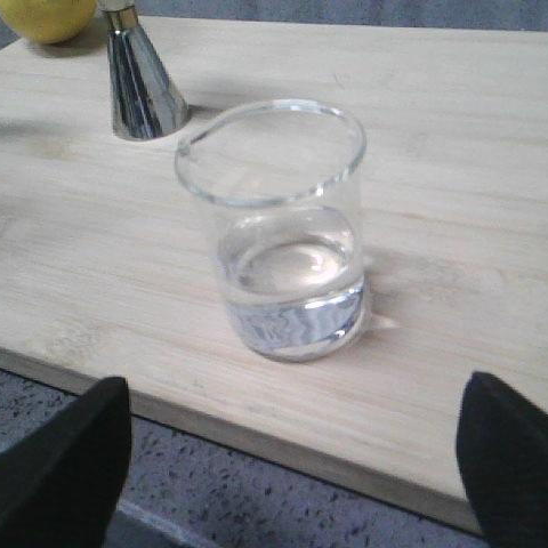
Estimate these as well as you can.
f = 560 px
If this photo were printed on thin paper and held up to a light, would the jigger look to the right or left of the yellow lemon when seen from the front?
Right.
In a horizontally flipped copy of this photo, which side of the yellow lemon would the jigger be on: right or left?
Left.
